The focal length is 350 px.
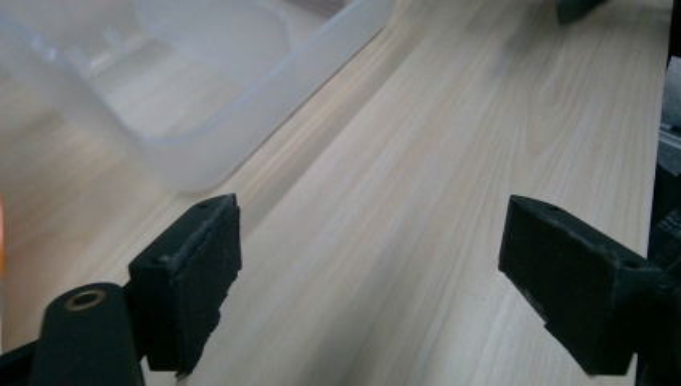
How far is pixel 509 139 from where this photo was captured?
218 mm

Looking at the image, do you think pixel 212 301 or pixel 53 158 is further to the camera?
pixel 53 158

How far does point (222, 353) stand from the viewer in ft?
0.465

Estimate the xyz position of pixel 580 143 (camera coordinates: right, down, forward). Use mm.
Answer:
(154, -31, 220)

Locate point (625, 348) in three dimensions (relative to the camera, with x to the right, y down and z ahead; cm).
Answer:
(5.4, 2.9, 6.5)

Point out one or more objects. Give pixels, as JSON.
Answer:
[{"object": "container", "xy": [224, 103]}]

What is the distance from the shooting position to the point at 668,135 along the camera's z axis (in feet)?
4.093

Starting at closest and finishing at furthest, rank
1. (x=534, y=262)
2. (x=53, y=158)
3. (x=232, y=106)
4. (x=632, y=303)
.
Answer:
(x=632, y=303) → (x=534, y=262) → (x=232, y=106) → (x=53, y=158)

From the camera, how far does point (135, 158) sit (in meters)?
0.172

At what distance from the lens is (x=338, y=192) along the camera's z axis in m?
0.188

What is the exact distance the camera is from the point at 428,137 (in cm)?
21.4

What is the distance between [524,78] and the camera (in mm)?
252

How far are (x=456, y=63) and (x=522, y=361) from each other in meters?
0.200

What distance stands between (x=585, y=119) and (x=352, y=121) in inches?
6.25

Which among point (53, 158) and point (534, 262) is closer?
point (534, 262)

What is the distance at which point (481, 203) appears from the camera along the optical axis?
190 mm

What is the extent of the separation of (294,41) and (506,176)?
173mm

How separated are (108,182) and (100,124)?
0.040 metres
